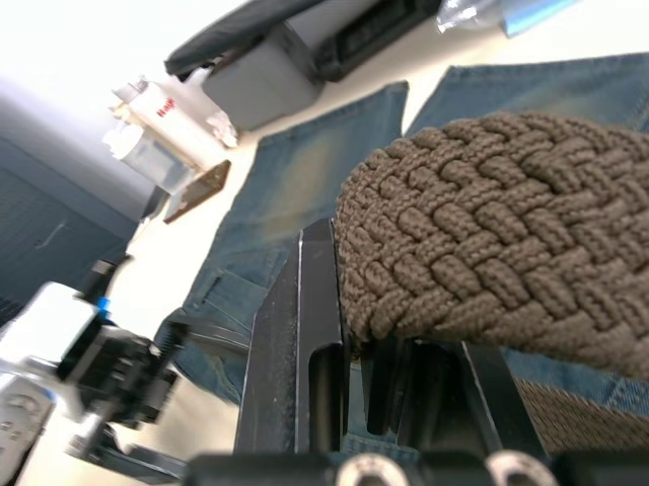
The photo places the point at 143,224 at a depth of 86 centimetres.
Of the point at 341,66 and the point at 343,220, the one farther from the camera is the point at 341,66.
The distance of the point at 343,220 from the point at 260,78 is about 63 centimetres.
